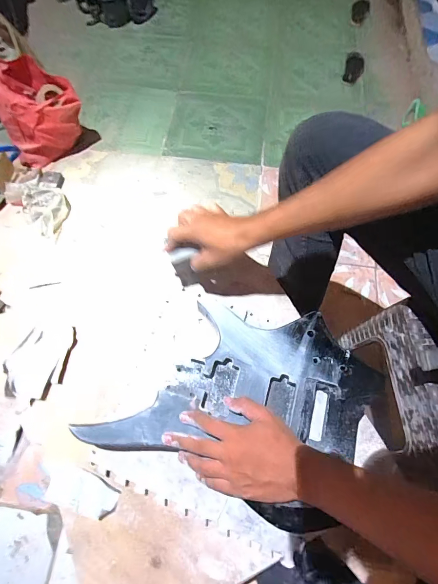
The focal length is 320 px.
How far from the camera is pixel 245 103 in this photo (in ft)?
4.55

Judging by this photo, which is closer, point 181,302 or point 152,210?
point 181,302

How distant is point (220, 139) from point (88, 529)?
1297 mm

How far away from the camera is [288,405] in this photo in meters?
0.45

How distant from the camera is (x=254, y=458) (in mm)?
377

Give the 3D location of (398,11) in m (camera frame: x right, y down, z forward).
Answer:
(0.836, -1.306, 1.570)

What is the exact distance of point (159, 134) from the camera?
4.405 ft

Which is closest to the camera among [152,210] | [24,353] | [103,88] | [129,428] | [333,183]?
[333,183]

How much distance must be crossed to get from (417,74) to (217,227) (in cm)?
154.0

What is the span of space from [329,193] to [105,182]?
1.02 meters

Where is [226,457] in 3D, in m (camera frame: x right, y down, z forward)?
(0.008, 0.202, 0.383)

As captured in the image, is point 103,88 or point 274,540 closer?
point 274,540

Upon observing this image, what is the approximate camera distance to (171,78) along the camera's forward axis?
4.790 ft

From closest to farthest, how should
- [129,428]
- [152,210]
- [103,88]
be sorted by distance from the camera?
[129,428] < [152,210] < [103,88]

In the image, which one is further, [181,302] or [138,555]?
[181,302]

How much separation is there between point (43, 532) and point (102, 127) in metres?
1.37

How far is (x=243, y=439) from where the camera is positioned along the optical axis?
38.9cm

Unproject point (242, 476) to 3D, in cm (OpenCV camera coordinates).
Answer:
(2.8, 21.9, 37.2)

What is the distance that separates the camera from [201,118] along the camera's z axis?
4.401 feet

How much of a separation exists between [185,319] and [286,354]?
0.17 m

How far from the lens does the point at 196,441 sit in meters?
0.40

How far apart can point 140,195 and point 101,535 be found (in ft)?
3.29

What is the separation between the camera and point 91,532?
0.41 metres
